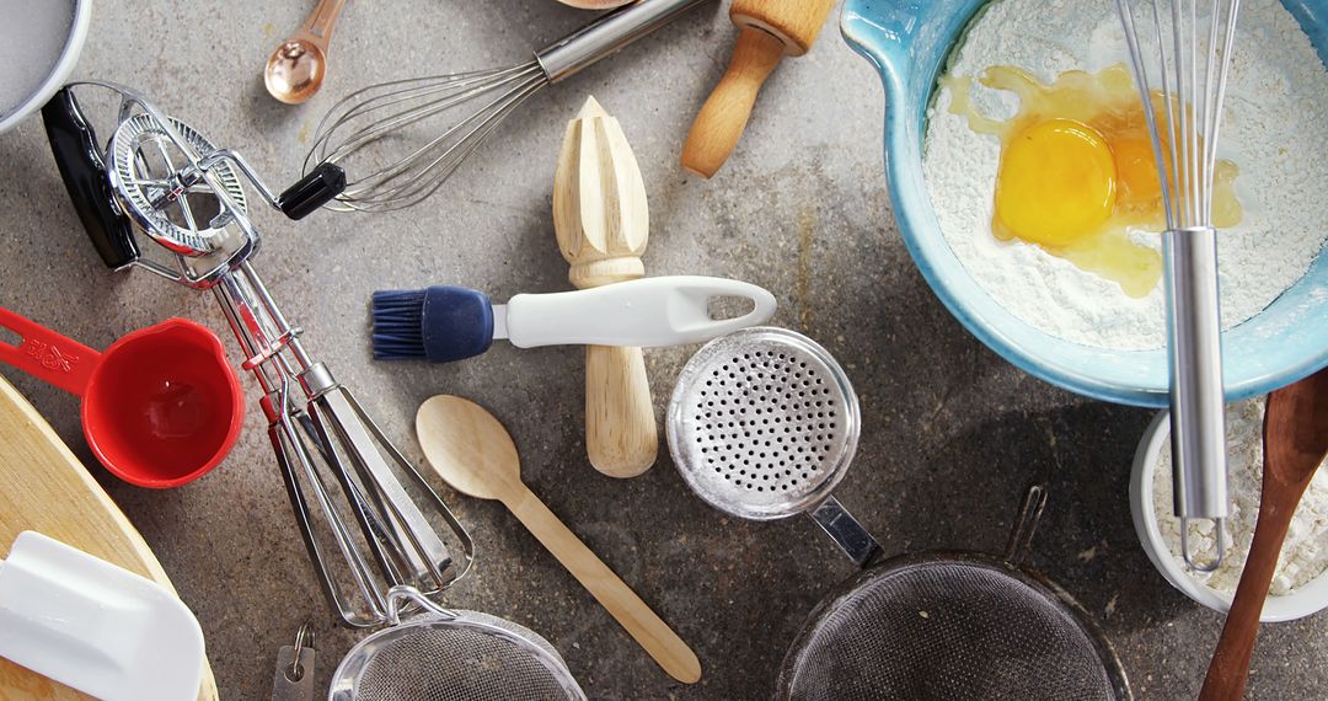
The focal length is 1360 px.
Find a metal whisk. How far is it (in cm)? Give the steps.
Location: (285, 373)
Edge pixels: (90, 83), (426, 593)
Size in pixels = sqrt((426 - 90)^2 + (593 - 83)^2) = 611 px
Actual size ≈ 28.9 cm
Depth = focal length * actual size / size in pixels = 1360 * 28.9 / 611 = 64.3 cm
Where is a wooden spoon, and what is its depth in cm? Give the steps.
Location: (498, 480)
Edge pixels: (424, 402), (697, 679)
Size in pixels = sqrt((697 - 424)^2 + (679 - 402)^2) = 389 px
Actual size ≈ 18.9 cm
Depth = focal length * actual size / size in pixels = 1360 * 18.9 / 389 = 66.1 cm
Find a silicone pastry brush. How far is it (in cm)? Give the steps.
Location: (557, 316)
Edge pixels: (374, 328), (772, 304)
Size in pixels = sqrt((772 - 374)^2 + (328 - 304)^2) = 399 px
Actual size ≈ 18.4 cm
Depth = focal length * actual size / size in pixels = 1360 * 18.4 / 399 = 62.7 cm
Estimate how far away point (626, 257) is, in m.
0.633
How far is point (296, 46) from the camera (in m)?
0.671
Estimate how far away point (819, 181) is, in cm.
67.0
